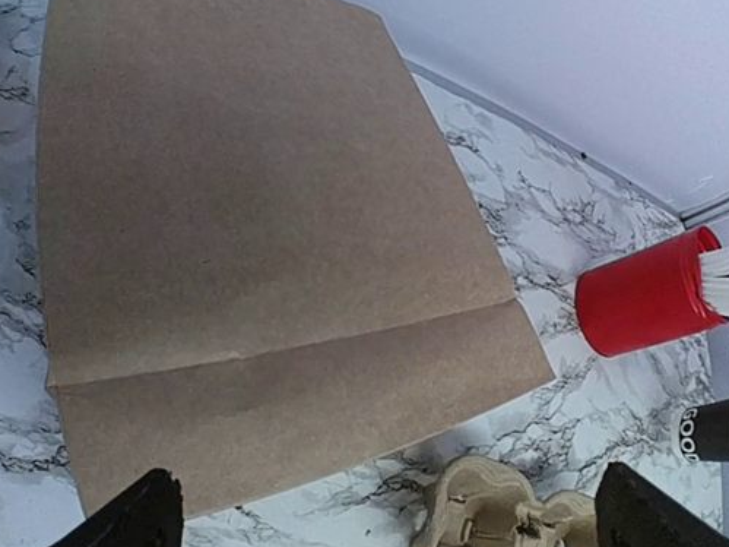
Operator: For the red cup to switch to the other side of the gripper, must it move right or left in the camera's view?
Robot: left
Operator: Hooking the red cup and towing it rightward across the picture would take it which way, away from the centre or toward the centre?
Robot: away from the centre
